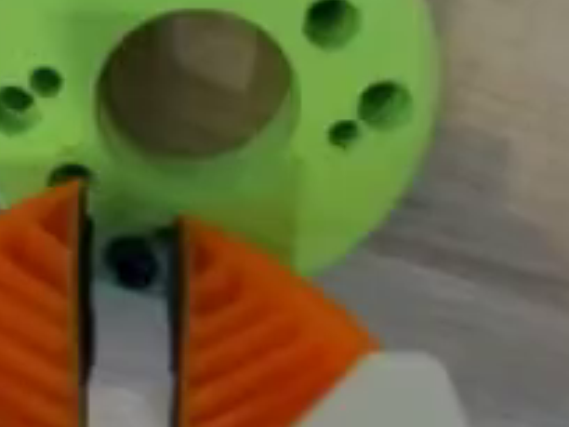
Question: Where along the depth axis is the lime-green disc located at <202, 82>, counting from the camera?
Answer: 21 cm.

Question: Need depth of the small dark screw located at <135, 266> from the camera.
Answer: 21 cm.

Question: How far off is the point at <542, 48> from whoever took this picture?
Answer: 22 cm.

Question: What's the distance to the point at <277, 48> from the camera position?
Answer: 21 cm.

